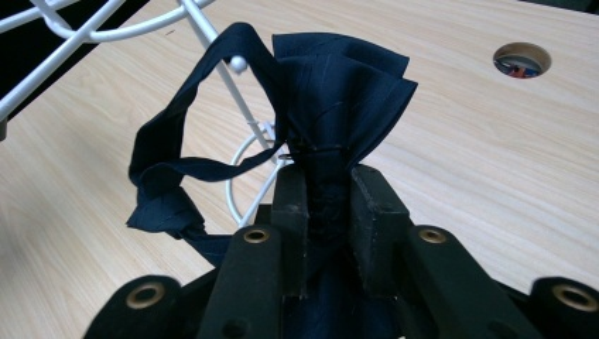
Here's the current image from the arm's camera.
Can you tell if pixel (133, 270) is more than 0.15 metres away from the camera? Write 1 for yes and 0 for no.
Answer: 1
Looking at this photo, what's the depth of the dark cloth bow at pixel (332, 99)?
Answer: 0.094 metres.
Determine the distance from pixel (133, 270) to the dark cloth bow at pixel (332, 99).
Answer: 0.292 metres.
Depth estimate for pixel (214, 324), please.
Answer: 0.047 metres.
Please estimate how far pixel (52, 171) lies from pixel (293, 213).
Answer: 0.443 metres.
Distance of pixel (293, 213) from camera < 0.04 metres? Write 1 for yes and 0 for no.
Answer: 0
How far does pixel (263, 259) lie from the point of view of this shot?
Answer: 0.063 metres.
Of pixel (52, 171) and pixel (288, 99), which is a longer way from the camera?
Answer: Pixel (52, 171).
